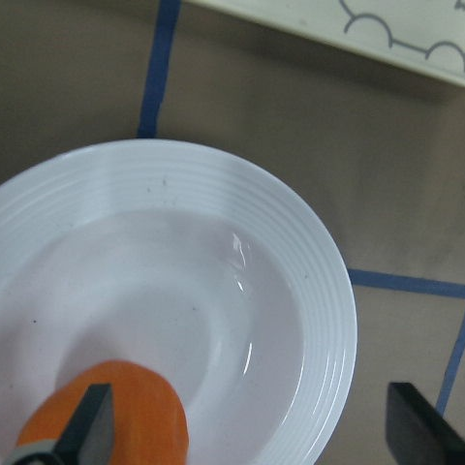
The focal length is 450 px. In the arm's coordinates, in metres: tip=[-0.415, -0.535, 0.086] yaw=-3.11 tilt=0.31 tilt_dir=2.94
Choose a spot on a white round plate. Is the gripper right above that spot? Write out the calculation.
White round plate: at (164, 256)
Where the gripper would land: (186, 313)
Gap right in the image ≈ -0.013 m
Gap up in the image ≈ 0.034 m
Image right, in the arm's axes = (cos(yaw), sin(yaw)) = (cos(-3.11), sin(-3.11)) = (-1.000, -0.032)
Image up, in the arm's axes = (-sin(yaw), cos(yaw)) = (0.032, -1.000)
Move = gap right · image right + gap up · image up = -0.013 · (-1.000, -0.032) + 0.034 · (0.032, -1.000) = (0.014, -0.034) m
New position = tip + move = (-0.415, -0.535) + (0.014, -0.034) = (-0.401, -0.569) m
Distance to move = √(0.014² + (-0.034)²) = 0.037 m
Lined up (within 0.02 m)? 0.037 ≥ 0.02, so no
